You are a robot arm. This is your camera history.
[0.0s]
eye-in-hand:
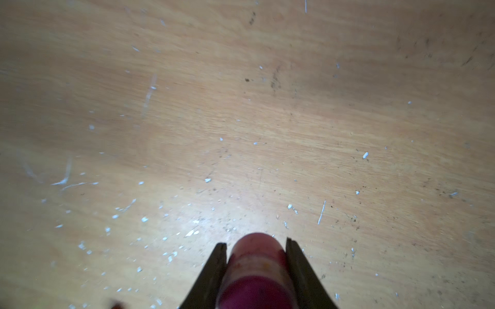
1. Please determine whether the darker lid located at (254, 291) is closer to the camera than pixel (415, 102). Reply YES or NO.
YES.
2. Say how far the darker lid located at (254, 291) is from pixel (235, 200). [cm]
17.8
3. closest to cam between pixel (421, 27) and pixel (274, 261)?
pixel (274, 261)
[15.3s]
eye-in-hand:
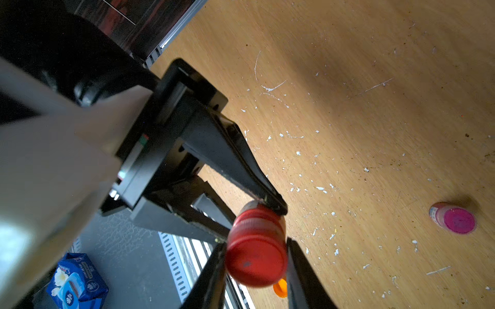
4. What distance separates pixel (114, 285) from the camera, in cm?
50.5
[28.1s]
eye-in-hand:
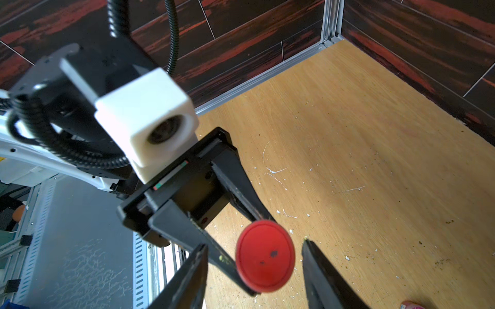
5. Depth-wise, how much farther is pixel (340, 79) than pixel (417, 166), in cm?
16.1
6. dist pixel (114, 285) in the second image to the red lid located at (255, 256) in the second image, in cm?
66.3
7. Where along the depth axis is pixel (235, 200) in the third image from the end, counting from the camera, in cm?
23.8
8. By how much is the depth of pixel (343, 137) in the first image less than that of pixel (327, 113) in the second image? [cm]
11.1
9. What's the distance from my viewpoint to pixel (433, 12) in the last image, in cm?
36.5
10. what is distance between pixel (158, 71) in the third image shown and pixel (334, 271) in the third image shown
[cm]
10.7
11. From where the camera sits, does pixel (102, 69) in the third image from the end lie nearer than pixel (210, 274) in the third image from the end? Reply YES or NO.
NO.
